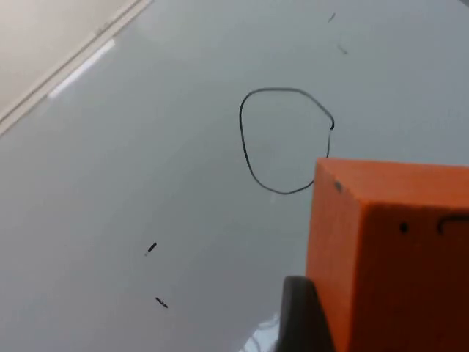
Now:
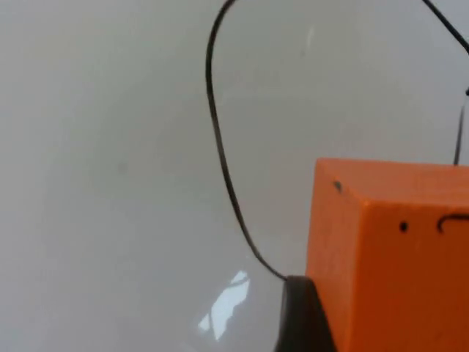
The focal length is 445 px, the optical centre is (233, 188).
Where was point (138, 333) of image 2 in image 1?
[204, 202]
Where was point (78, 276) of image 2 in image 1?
[182, 176]
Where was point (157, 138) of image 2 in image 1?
[221, 126]
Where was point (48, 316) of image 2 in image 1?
[167, 191]
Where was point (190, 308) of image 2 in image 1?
[227, 194]
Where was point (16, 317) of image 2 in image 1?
[153, 190]
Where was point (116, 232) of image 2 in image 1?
[200, 160]
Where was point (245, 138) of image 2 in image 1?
[254, 130]
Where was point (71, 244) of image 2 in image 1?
[182, 163]
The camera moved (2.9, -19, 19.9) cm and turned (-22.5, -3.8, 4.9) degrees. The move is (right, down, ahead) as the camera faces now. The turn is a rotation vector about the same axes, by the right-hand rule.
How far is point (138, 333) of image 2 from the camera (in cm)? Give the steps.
Match in image 1: (204, 202)
Lens distortion: small
With the camera's turn undone = (204, 202) rotated by (22.5, 3.8, -4.9) degrees = (226, 22)
Parallax in y = 22 - 333 = -311 px
Pixels from centre = 22 - 188 = -166 px
Depth = (focal length * move down - pixels from centre * move ahead) / parallax = (445 * (-19) - (-166) * 19.9) / (-311) = (-8455 - (-3303.4)) / (-311) = -5151.6 / (-311) = 16.6 cm
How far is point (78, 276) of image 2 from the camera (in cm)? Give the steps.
Match in image 1: (182, 176)
Lens distortion: small
With the camera's turn undone = (182, 176) rotated by (22.5, 3.8, -4.9) degrees = (200, -6)
Parallax in y = -6 - 276 = -282 px
Pixels from centre = -6 - 188 = -194 px
Depth = (focal length * move down - pixels from centre * move ahead) / parallax = (445 * (-19) - (-194) * 19.9) / (-282) = (-8455 - (-3860.6)) / (-282) = -4594.4 / (-282) = 16.3 cm
